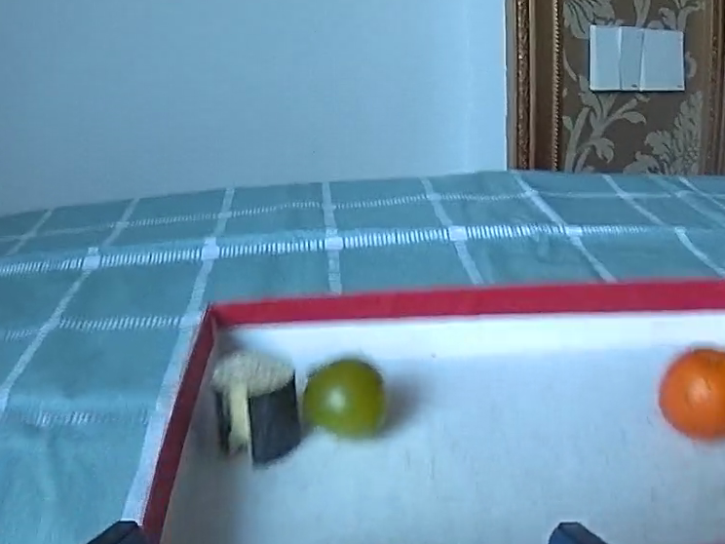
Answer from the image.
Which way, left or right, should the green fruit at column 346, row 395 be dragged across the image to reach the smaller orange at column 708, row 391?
right
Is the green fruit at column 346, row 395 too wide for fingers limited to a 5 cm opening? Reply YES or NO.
NO
